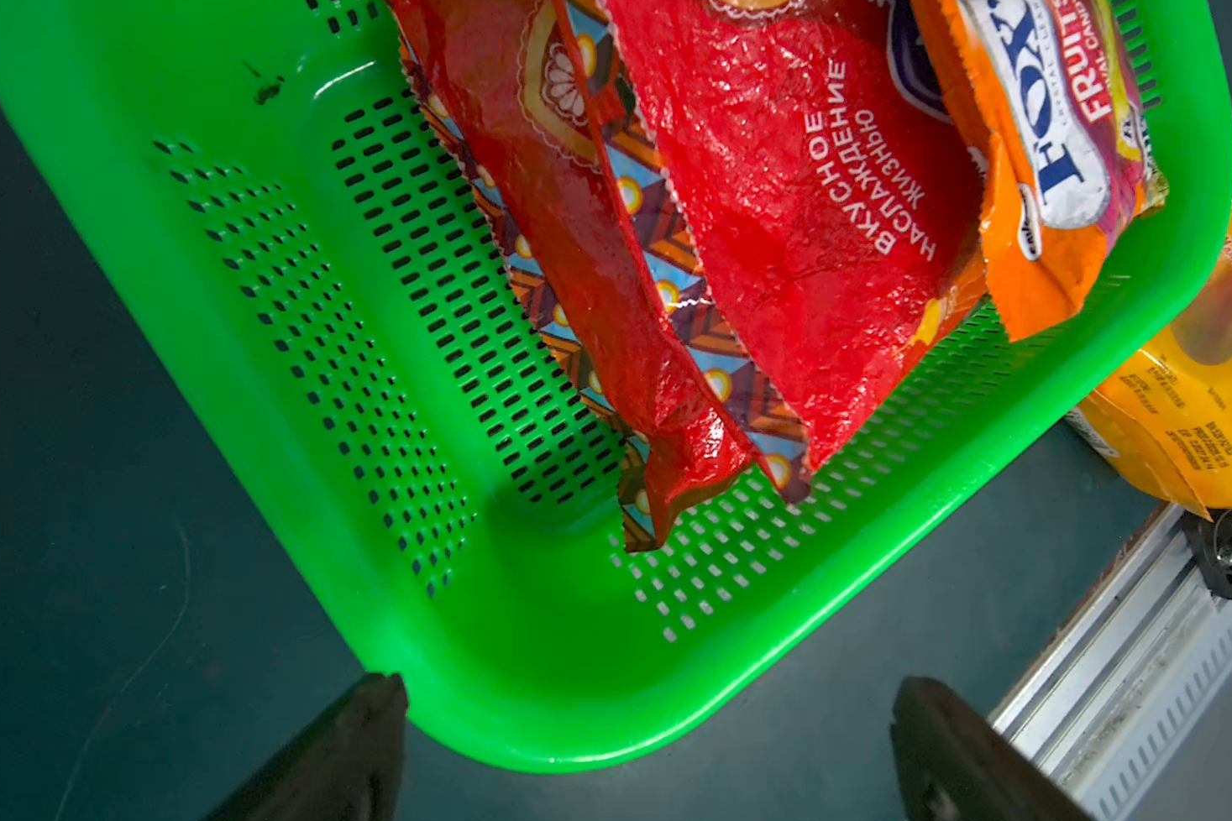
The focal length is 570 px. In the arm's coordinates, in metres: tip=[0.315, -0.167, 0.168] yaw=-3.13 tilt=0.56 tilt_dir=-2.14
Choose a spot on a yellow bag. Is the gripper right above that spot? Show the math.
Yellow bag: pixel (1182, 420)
Spot straight below the gripper: (535, 520)
Error right in the picture ≈ 0.311 m
Error up in the picture ≈ 0.035 m
Picture right, in the arm's axes = (cos(yaw), sin(yaw)) = (cos(-3.13), sin(-3.13)) = (-1.000, -0.012)
Picture up, in the arm's axes = (-sin(yaw), cos(yaw)) = (0.012, -1.000)
Move = error right × picture right + error up × picture up = 0.311 × (-1.000, -0.012) + 0.035 × (0.012, -1.000) = (-0.311, -0.039) m
New position = tip + move = (0.315, -0.167) + (-0.311, -0.039) = (0.004, -0.206) m
Distance to move = √((-0.311)² + (-0.039)²) = 0.313 m
Lined up (within 0.02 m)? 0.313 ≥ 0.02, so no
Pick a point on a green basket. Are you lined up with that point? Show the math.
Green basket: pixel (186, 39)
Spot straight below the gripper: (535, 520)
Error right in the picture ≈ -0.099 m
Error up in the picture ≈ 0.140 m
Picture right, in the arm's axes = (cos(yaw), sin(yaw)) = (cos(-3.13), sin(-3.13)) = (-1.000, -0.012)
Picture up, in the arm's axes = (-sin(yaw), cos(yaw)) = (0.012, -1.000)
Move = error right × picture right + error up × picture up = -0.099 × (-1.000, -0.012) + 0.140 × (0.012, -1.000) = (0.101, -0.139) m
New position = tip + move = (0.315, -0.167) + (0.101, -0.139) = (0.416, -0.306) m
Distance to move = √(0.101² + (-0.139)²) = 0.172 m
Lined up (within 0.02 m)? 0.172 ≥ 0.02, so no
